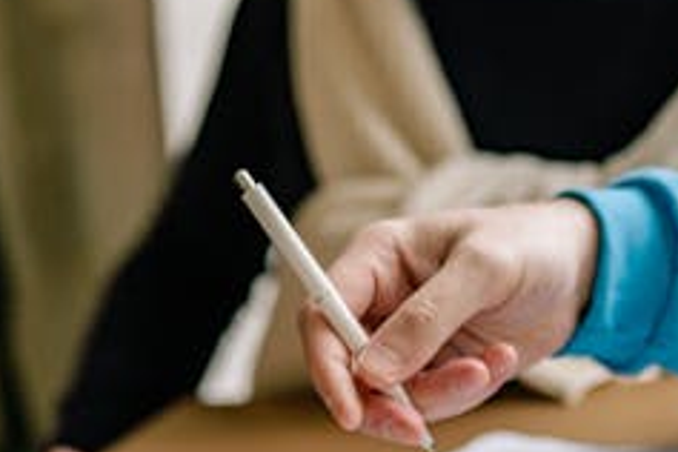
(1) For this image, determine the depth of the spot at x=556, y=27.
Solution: about 111cm
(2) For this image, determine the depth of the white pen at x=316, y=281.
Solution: about 76cm
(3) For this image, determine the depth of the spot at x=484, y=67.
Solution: about 114cm
